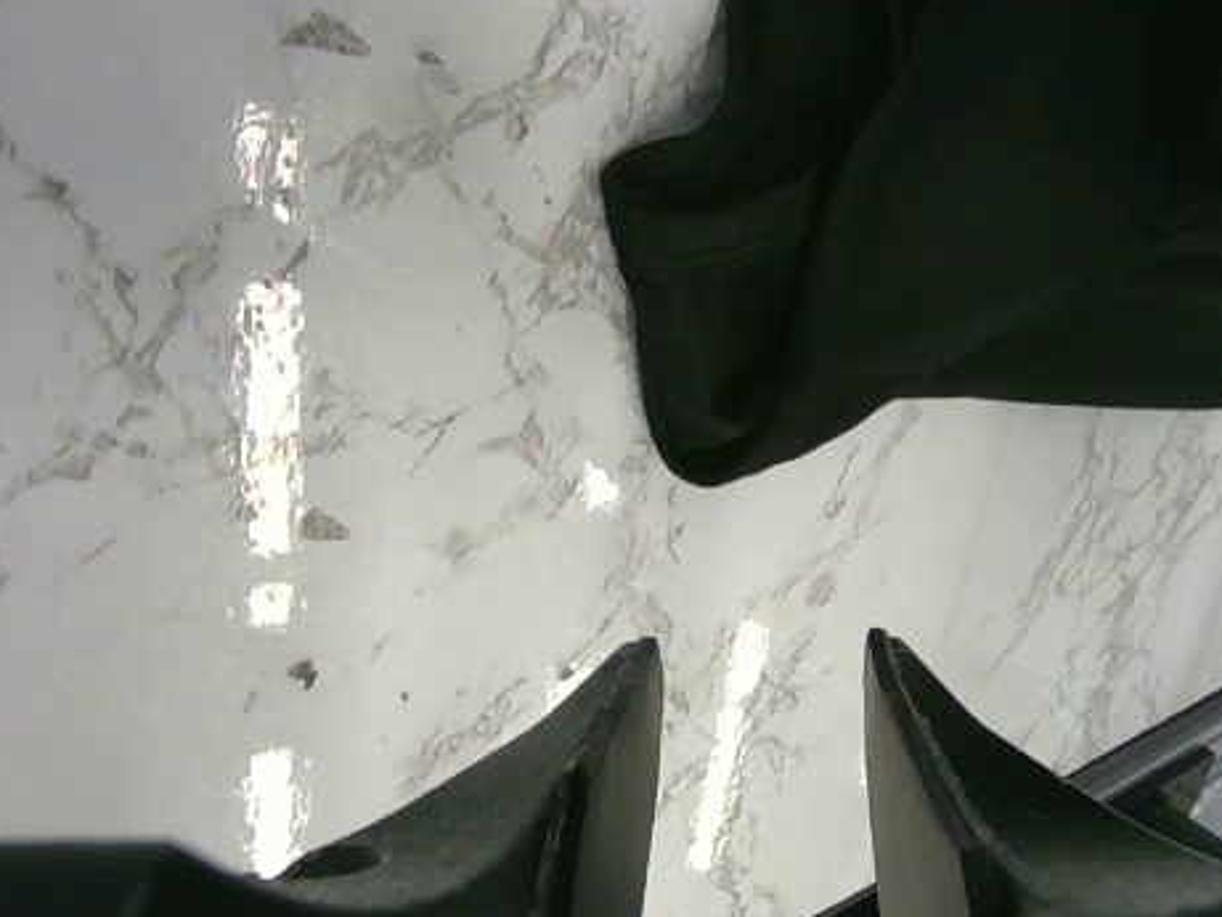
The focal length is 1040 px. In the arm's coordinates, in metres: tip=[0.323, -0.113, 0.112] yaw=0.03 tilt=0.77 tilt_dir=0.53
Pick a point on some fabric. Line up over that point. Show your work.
Fabric: pixel (955, 184)
Going straight down, the gripper lands at: (438, 426)
Error right in the image ≈ 0.148 m
Error up in the image ≈ 0.030 m
Image right, in the arm's axes = (cos(yaw), sin(yaw)) = (cos(0.03), sin(0.03)) = (1.000, 0.030)
Image up, in the arm's axes = (-sin(yaw), cos(yaw)) = (-0.030, 1.000)
Move = error right · image right + error up · image up = 0.148 · (1.000, 0.030) + 0.030 · (-0.030, 1.000) = (0.147, 0.034) m
Target = tip + move = (0.323, -0.113) + (0.147, 0.034) = (0.470, -0.079) m
Distance to move = √(0.147² + 0.034²) = 0.151 m
Lined up to begin with (within 0.02 m)? 0.151 ≥ 0.02, so no
